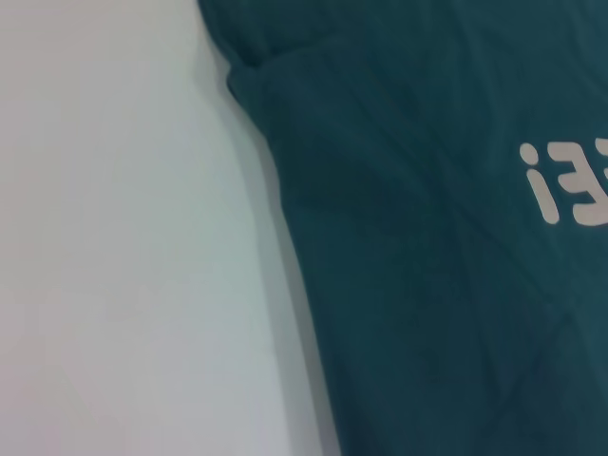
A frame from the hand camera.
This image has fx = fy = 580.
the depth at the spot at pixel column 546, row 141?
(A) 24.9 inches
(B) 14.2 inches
B
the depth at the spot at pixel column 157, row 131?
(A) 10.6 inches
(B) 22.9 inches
A
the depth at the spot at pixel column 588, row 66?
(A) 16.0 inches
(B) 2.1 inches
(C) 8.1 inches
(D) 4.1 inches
A
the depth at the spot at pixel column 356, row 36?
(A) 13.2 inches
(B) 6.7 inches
A
